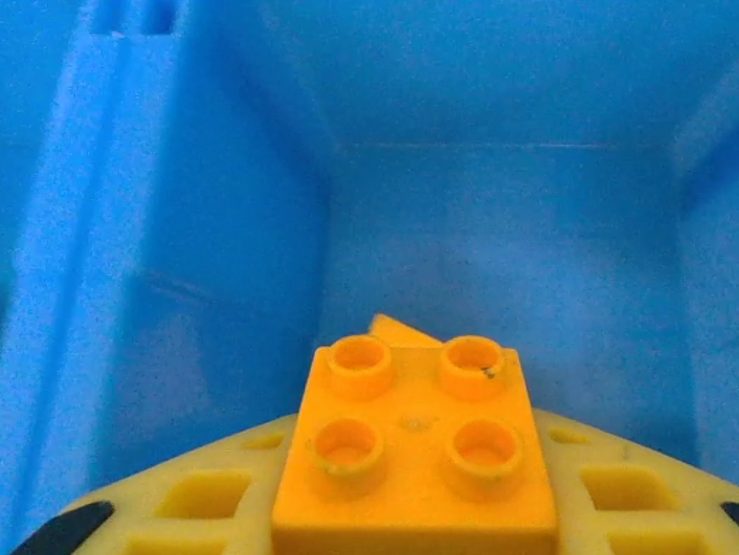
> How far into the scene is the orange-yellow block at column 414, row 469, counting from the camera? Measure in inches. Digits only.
2.5
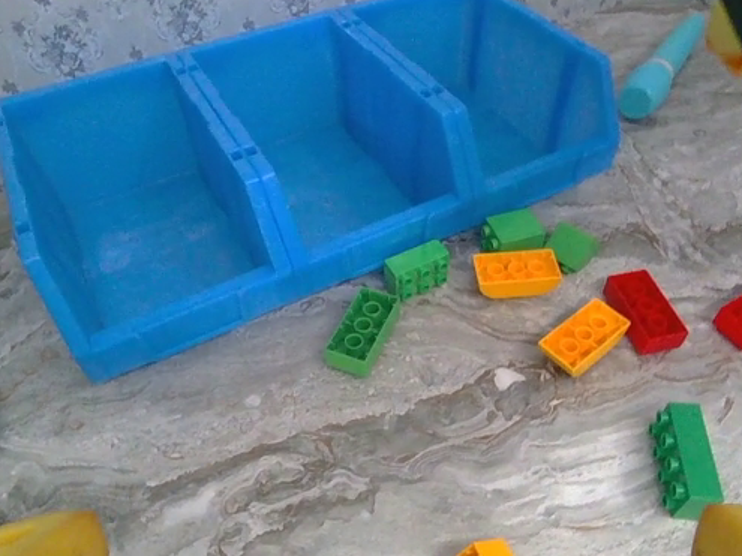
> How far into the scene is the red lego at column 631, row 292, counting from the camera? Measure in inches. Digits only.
17.2
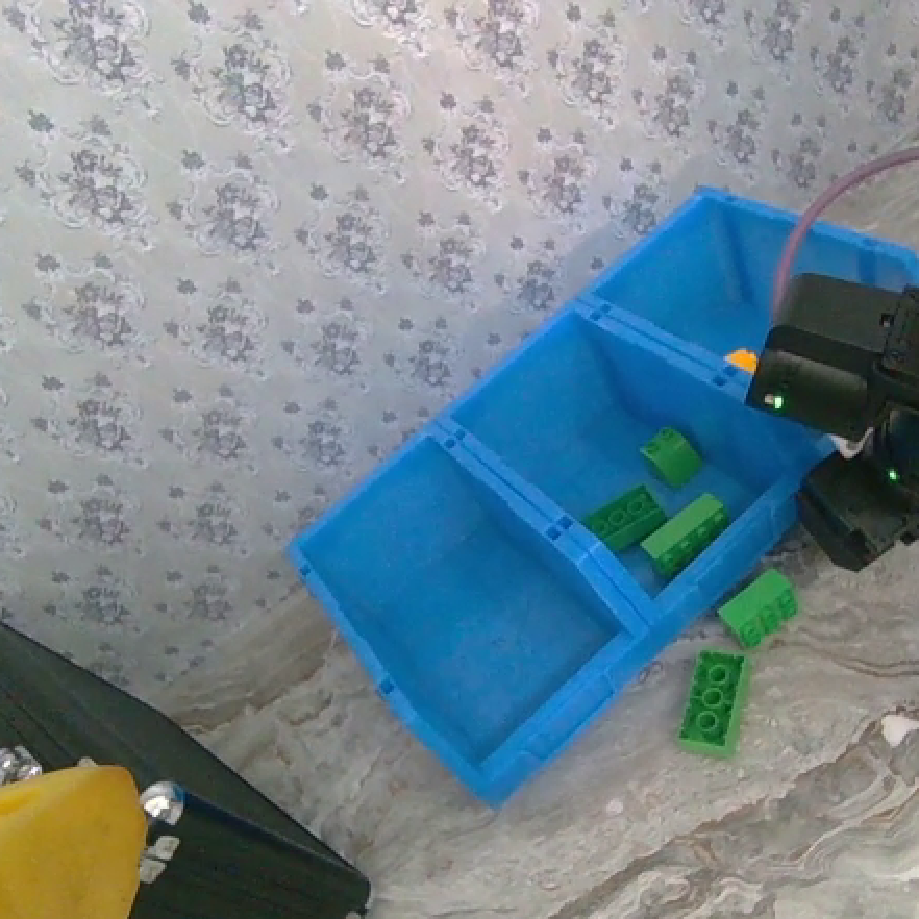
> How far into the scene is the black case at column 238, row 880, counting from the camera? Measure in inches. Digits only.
17.2
